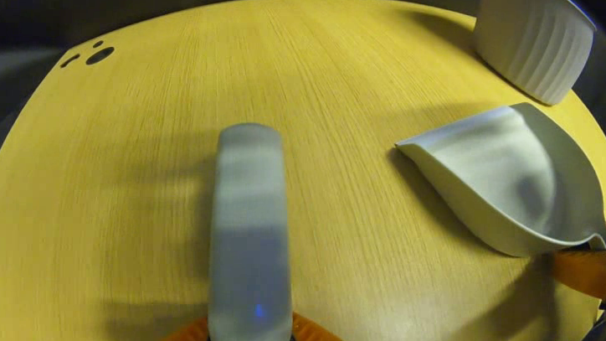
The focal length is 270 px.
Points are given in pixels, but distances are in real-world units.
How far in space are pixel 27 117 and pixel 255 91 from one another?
0.401 m

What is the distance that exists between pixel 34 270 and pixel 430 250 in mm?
359

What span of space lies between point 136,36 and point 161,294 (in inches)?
19.38

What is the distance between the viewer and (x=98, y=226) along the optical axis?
0.175 m

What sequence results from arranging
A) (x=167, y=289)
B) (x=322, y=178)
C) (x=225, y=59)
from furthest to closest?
(x=225, y=59) > (x=322, y=178) > (x=167, y=289)

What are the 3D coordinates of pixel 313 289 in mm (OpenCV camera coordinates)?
(10, 90, 165)

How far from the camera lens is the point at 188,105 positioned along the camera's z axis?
255 mm

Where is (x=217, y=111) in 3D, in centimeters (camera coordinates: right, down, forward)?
(-8.2, -6.7, 24.9)

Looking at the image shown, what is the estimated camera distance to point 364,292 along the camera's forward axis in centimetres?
16.4

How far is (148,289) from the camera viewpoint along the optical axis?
15.2 centimetres

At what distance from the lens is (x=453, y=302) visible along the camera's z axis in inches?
6.25

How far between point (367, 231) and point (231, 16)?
1.437 ft

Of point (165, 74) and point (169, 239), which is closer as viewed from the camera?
point (169, 239)

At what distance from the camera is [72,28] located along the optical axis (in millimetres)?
336

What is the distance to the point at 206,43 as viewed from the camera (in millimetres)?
331

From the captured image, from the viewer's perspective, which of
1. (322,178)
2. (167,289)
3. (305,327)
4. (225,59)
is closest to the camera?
(305,327)

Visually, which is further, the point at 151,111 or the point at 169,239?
the point at 151,111

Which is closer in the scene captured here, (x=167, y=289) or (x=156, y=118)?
(x=167, y=289)

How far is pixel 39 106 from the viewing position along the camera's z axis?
0.271m

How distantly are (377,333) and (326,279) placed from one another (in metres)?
0.059

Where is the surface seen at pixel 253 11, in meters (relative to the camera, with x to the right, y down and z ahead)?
(-0.069, -0.326, 0.397)

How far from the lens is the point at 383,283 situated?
0.168 meters

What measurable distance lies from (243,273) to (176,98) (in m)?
0.240
